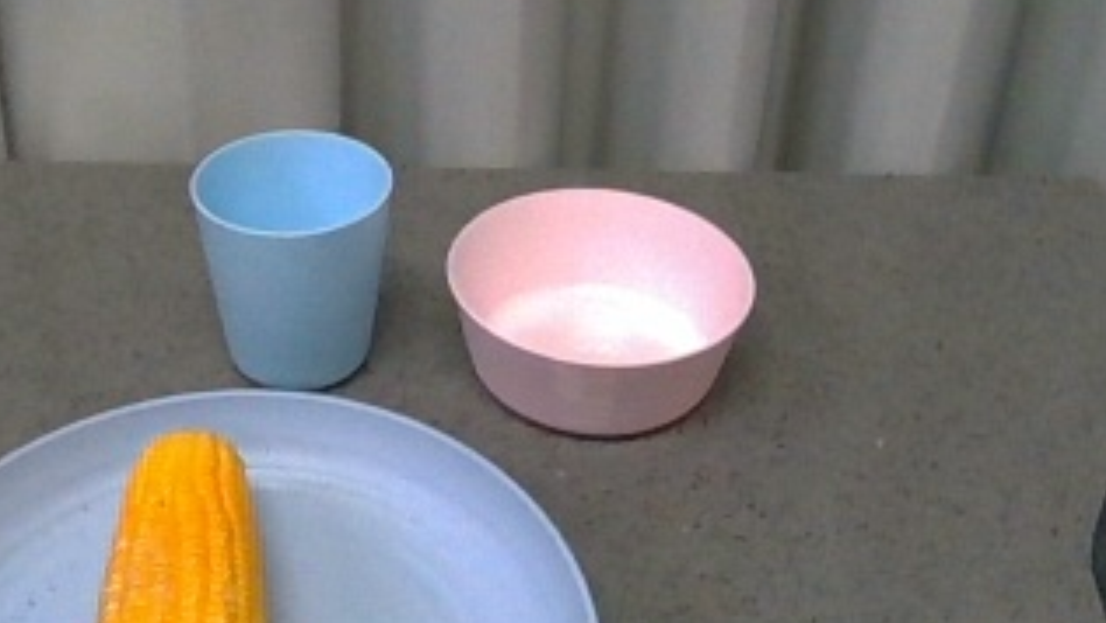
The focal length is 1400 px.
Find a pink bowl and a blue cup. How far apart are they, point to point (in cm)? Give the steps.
Pink bowl: pixel (600, 299), depth ≈ 59.3 cm
Blue cup: pixel (295, 204), depth ≈ 56.9 cm
Gap across the image ≈ 13.4 cm
Depth gap = 59.3 − 56.9 = 2.4 cm
Straight-line distance = √(gap across the image² + depth gap²) = √(13.4² + 2.4²) = 13.6 cm
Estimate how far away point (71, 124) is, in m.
0.713
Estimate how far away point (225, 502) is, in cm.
43.8
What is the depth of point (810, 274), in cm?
62.3
